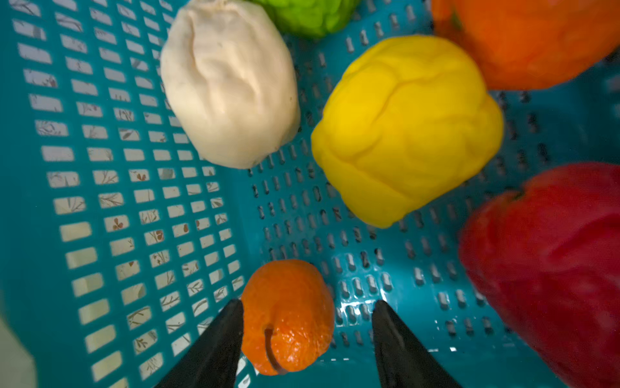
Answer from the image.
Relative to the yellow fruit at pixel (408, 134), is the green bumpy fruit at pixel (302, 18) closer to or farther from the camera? farther
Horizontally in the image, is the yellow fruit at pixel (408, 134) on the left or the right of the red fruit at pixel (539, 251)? left
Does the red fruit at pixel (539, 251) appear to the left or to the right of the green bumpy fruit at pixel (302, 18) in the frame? right
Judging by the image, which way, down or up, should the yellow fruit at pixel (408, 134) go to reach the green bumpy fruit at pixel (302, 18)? up
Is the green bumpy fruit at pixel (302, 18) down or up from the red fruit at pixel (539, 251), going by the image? up
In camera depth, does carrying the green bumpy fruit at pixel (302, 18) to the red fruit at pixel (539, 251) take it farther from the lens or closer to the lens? closer
